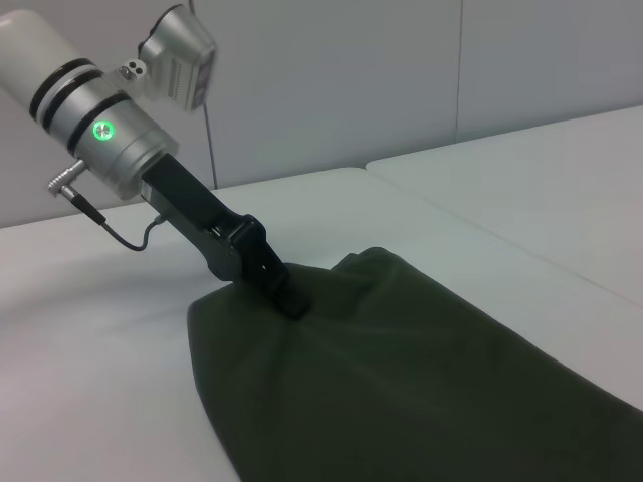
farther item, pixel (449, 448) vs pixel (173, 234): pixel (173, 234)
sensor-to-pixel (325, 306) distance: 49.0cm
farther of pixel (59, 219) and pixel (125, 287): pixel (59, 219)
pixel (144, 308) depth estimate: 51.7cm
